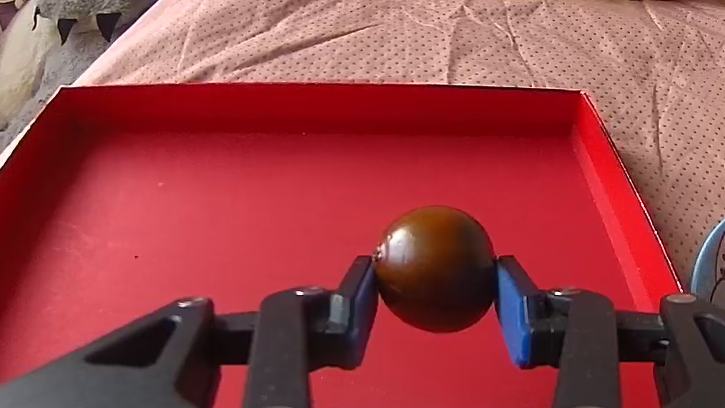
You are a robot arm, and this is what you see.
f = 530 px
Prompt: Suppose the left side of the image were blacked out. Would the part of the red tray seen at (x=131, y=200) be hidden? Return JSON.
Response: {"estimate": "yes"}

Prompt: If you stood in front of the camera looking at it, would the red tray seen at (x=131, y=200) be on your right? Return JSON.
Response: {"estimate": "yes"}

